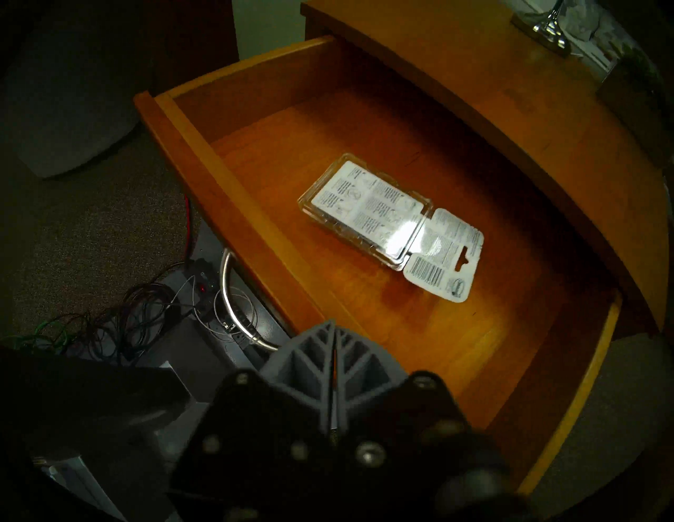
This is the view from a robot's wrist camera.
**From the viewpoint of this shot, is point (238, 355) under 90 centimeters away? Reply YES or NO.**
YES

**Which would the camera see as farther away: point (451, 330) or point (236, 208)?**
point (451, 330)

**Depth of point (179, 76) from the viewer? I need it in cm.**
52.8

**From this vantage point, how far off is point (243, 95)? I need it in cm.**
26.9

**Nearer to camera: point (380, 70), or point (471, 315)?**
point (471, 315)

